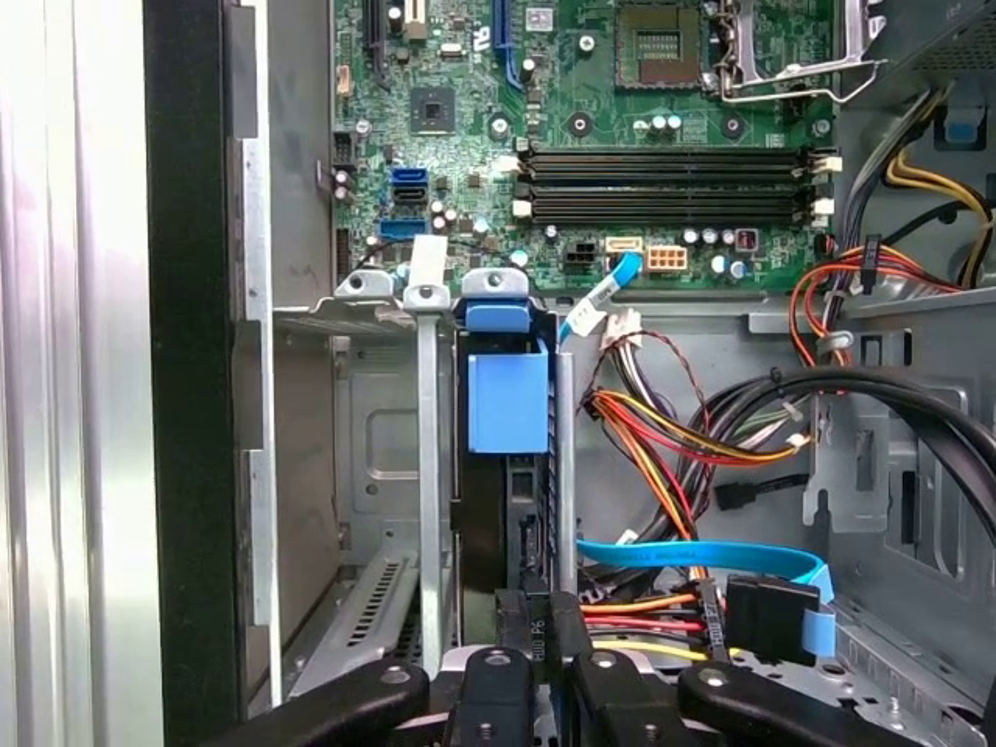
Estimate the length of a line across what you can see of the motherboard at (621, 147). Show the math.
Physical size ≈ 24.1 cm
Edge pixels: (333, 147), (830, 147)
Apparent size = 830 - 333 = 497 px
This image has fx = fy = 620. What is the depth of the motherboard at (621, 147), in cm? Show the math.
Distance = focal length * physical size / apparent size = 620 * 24.1 / 497 = 30.1 cm
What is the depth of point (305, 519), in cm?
25.7
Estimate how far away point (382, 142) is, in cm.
29.7
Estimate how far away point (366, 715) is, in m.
0.10
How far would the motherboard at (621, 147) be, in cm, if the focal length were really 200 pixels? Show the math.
Distance = focal length * physical size / apparent size = 200 * 24.1 / 497 = 9.7 cm
